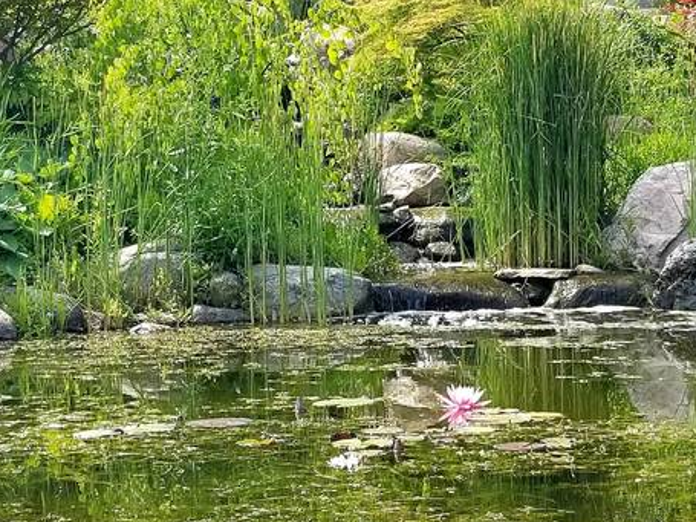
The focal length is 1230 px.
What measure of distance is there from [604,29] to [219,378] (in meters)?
3.97

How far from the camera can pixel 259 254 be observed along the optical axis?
657 centimetres

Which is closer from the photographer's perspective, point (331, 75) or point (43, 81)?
point (331, 75)

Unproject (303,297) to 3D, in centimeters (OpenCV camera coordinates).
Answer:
(-23, 19, 619)

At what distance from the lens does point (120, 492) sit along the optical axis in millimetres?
2542

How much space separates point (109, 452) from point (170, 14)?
3664 mm

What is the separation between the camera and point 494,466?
272cm

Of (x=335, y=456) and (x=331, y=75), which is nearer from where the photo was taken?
(x=335, y=456)

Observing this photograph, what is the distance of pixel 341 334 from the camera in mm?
5593

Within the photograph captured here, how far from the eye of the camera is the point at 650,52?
9862mm

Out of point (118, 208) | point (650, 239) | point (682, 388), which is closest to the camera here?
point (682, 388)

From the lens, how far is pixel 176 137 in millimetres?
6246

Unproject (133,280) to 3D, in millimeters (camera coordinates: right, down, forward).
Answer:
(-1110, 103, 6291)

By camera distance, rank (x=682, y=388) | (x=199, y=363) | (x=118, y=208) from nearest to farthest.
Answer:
1. (x=682, y=388)
2. (x=199, y=363)
3. (x=118, y=208)

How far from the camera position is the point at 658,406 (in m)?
3.50

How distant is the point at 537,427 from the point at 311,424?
590 mm

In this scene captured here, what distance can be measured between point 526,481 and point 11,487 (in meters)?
1.10

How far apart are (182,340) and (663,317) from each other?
2387 millimetres

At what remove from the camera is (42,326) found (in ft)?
19.4

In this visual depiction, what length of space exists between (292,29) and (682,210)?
2.61 metres

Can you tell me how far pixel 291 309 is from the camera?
247 inches

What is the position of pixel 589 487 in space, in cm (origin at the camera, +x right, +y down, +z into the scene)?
(49, 46, 252)

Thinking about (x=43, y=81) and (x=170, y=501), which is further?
(x=43, y=81)
